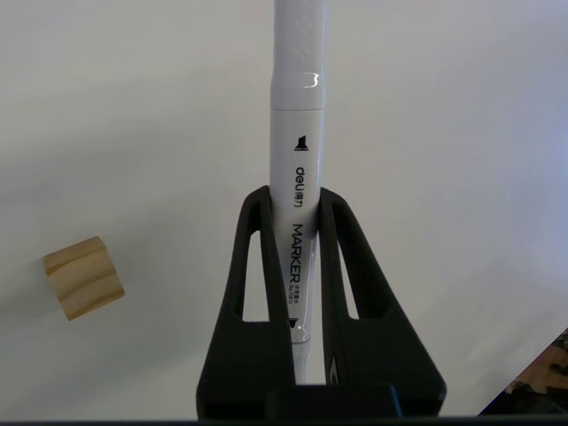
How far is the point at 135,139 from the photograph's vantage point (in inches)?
7.34

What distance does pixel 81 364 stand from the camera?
0.599 feet

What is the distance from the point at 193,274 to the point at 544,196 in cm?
40.1

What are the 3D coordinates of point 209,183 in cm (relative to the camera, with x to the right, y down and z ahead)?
(-4.2, -1.6, 21.0)

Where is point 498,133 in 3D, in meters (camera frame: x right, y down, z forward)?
(0.199, -0.074, 0.363)

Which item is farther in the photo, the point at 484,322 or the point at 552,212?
the point at 552,212

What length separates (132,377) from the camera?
0.646 feet

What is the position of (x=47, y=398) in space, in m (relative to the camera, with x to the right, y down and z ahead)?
(-0.114, 0.089, 0.176)

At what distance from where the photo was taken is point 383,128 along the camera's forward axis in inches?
11.00

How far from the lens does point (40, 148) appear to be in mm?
165

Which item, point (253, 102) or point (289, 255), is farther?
point (253, 102)

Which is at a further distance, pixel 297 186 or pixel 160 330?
pixel 160 330

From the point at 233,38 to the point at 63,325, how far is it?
0.564 ft

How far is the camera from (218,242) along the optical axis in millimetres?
217

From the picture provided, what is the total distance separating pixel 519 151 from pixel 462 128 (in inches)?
3.95

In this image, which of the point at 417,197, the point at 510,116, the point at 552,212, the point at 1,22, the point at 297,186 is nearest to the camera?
the point at 297,186

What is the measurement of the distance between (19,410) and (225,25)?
0.712ft

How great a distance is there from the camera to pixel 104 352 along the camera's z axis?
18.8 cm

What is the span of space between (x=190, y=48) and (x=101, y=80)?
0.049 meters

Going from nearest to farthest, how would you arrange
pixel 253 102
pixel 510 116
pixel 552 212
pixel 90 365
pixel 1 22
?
1. pixel 1 22
2. pixel 90 365
3. pixel 253 102
4. pixel 510 116
5. pixel 552 212

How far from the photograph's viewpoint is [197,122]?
203 millimetres

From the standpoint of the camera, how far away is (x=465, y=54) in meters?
0.324
